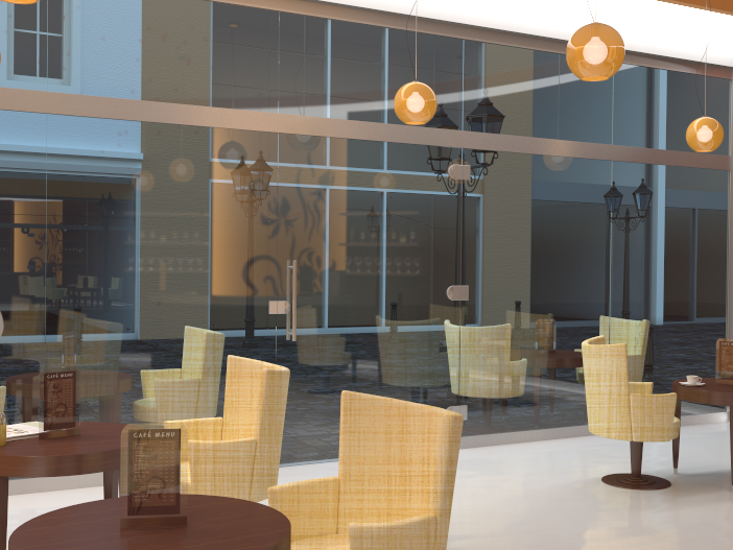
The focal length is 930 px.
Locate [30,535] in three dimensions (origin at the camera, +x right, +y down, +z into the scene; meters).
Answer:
(-1.04, 0.81, 2.88)

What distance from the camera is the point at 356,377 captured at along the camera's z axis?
23.7 ft

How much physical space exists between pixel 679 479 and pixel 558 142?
307 centimetres

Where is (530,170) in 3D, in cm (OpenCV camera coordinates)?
(142, -90, 799)

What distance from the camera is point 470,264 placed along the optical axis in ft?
25.3

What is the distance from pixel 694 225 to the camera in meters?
8.93

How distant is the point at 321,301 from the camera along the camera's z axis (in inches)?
279

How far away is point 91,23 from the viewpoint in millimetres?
6244

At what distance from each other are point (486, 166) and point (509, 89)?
708 mm

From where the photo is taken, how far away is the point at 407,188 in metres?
7.42

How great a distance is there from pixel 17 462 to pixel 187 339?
8.45 feet

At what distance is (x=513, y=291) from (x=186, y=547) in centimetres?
549

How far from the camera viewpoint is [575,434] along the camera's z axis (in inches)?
325

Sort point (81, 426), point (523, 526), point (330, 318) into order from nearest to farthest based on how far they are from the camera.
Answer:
point (81, 426)
point (523, 526)
point (330, 318)

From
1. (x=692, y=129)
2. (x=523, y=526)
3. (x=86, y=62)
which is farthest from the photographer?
(x=692, y=129)

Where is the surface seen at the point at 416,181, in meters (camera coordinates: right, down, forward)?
(0.40, -0.76, 7.45)

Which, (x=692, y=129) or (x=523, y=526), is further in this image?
(x=692, y=129)

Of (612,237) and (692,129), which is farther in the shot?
(612,237)

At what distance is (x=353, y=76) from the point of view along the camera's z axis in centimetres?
717

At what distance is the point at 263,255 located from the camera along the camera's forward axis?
6.85 m

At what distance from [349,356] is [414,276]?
0.85m

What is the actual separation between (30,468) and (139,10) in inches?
140

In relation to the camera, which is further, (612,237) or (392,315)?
(612,237)
